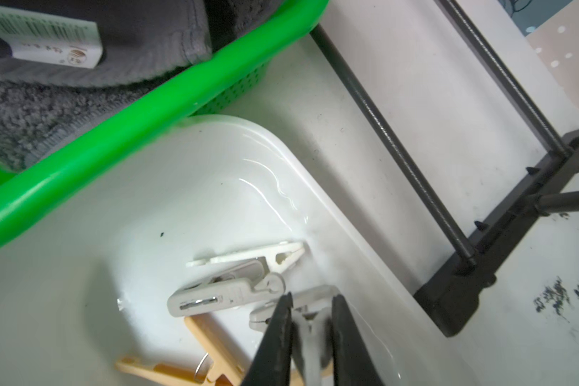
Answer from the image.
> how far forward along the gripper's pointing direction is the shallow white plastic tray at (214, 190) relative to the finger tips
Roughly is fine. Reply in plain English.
The along-axis distance from the fingertips to the shallow white plastic tray works out to 0.09 m.
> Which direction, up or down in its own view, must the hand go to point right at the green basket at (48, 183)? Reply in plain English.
Seen from the hand camera, aiming at the green basket at (48, 183) calls for a shift up.
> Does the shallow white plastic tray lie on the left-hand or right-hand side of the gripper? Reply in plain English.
In the photo, the shallow white plastic tray is found to the left of the gripper.
